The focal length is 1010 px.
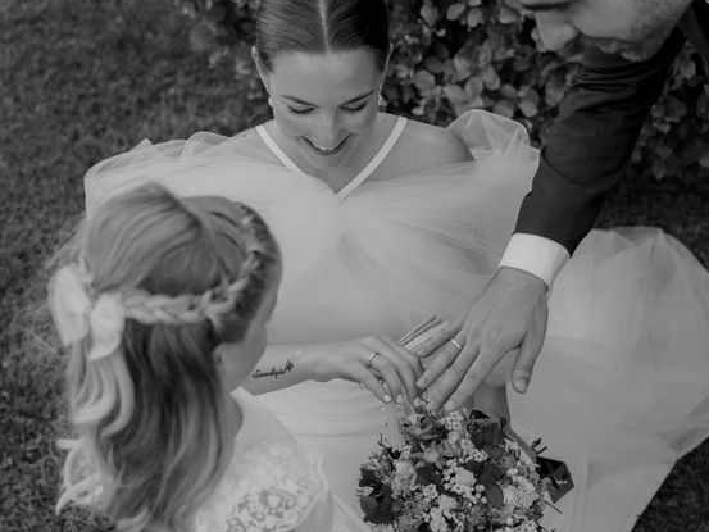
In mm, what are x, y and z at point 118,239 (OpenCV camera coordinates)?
(-434, -49, 1854)

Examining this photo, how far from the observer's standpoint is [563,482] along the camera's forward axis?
10.5 ft

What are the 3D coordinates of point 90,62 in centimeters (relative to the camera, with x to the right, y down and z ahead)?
(-144, -111, 551)

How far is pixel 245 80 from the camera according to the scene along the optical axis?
5.36m

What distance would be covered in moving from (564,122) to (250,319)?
128cm

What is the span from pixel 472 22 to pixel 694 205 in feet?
4.50

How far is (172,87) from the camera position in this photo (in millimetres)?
5404

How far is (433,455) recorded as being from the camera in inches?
91.1

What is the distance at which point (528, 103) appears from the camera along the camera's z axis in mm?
4299

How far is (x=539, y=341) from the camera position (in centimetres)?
254

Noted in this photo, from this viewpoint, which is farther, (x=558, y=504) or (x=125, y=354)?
(x=558, y=504)

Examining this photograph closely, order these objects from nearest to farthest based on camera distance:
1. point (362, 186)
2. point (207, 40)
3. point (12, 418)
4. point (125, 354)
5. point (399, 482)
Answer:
point (125, 354) → point (399, 482) → point (362, 186) → point (12, 418) → point (207, 40)

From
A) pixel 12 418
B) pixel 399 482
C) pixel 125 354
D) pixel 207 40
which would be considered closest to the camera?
pixel 125 354

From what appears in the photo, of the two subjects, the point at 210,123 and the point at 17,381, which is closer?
the point at 17,381

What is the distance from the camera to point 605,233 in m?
3.85

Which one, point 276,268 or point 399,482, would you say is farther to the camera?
point 399,482

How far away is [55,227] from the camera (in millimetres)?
4567

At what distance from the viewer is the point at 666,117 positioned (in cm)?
424

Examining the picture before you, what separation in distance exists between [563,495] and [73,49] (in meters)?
3.78

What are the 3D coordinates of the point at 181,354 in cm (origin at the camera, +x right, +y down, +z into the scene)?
(-32, 16, 185)

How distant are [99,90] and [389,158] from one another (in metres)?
2.75

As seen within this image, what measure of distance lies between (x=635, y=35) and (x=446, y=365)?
886 mm

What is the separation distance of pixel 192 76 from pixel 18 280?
1692 mm
